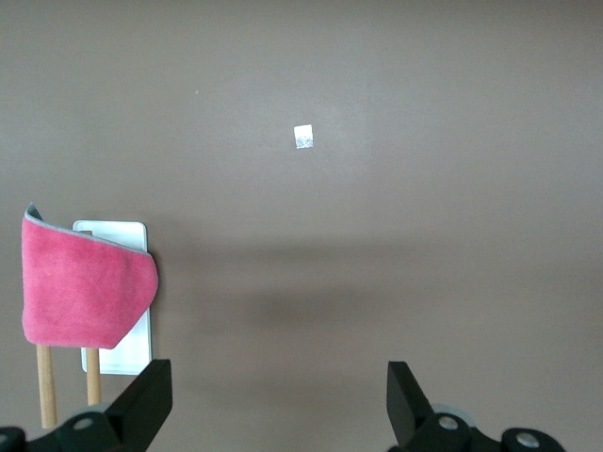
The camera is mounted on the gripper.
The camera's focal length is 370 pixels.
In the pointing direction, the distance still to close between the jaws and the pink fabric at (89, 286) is 0.268 m.
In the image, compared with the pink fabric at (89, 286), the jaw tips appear lower.
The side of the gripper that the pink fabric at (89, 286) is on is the left.
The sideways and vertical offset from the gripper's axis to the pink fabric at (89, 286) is 0.248 m to the left and 0.029 m down.
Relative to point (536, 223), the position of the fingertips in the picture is lower.
